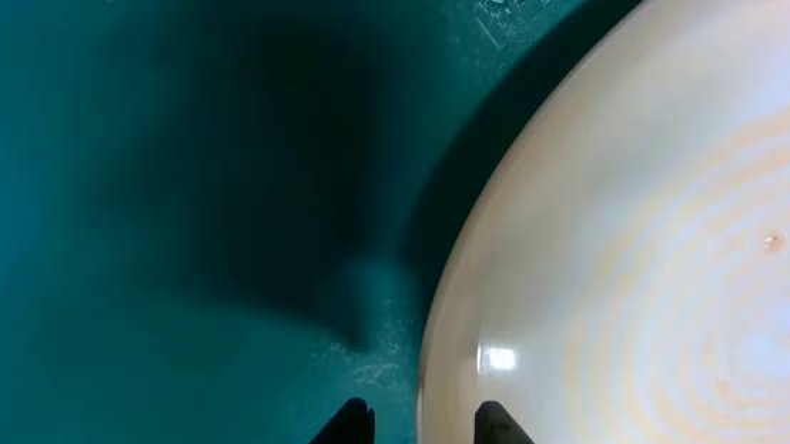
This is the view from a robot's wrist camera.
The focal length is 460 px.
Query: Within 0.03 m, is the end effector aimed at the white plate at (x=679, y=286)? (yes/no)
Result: No.
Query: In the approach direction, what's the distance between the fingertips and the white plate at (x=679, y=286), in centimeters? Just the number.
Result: 1.8
